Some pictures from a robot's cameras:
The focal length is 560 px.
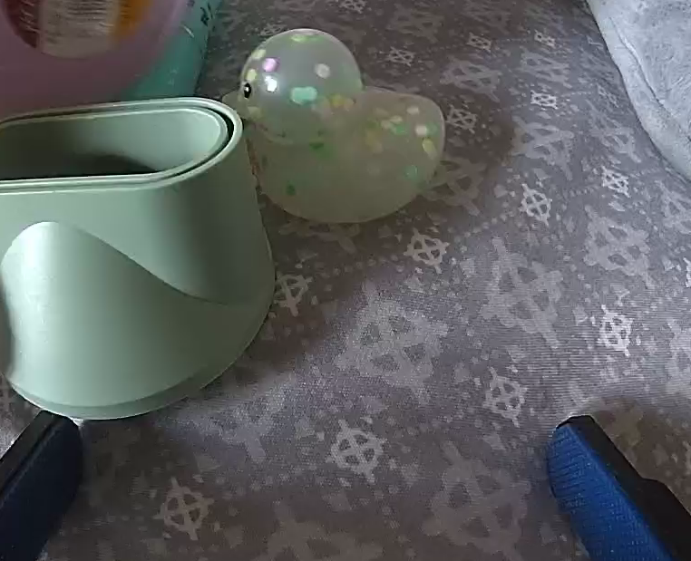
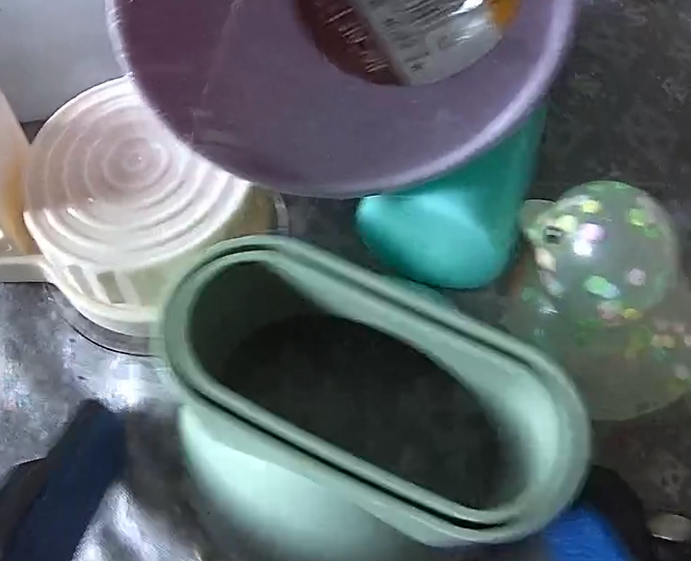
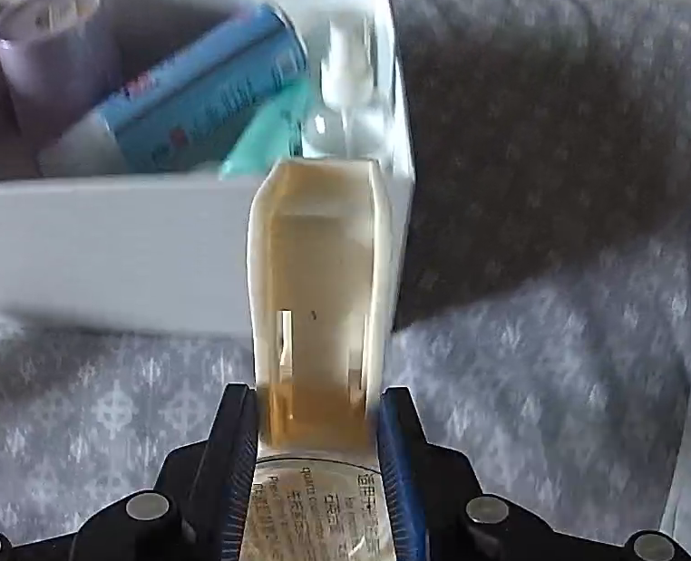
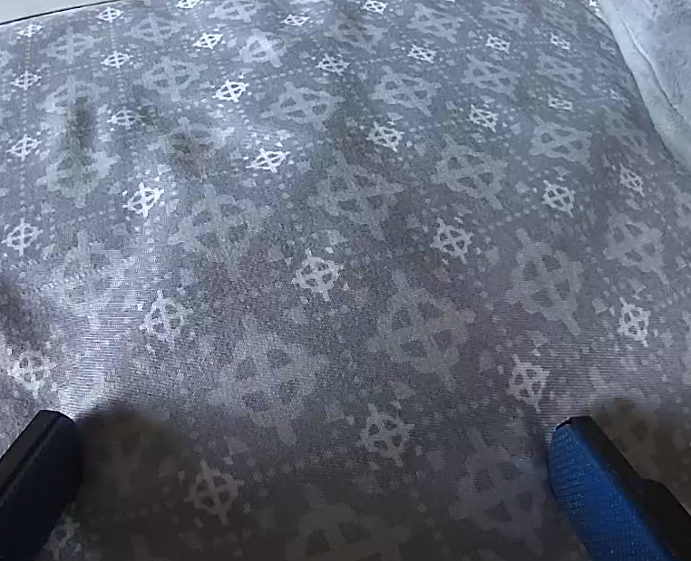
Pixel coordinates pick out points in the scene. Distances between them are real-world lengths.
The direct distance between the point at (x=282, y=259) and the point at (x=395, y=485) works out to 64 millimeters.
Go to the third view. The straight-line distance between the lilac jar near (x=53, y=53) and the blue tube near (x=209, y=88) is 108 millimeters.
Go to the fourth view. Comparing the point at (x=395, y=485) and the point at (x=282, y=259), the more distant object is the point at (x=282, y=259).
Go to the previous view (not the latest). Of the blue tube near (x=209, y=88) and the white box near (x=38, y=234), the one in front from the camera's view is the white box.
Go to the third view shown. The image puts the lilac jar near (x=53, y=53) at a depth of 303 millimeters.
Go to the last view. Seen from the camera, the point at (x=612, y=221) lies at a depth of 174 millimeters.
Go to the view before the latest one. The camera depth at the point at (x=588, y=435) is 249 millimeters.
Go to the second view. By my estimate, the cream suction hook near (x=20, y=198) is 100 millimeters from the camera.
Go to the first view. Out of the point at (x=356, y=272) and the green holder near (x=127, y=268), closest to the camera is the green holder near (x=127, y=268).
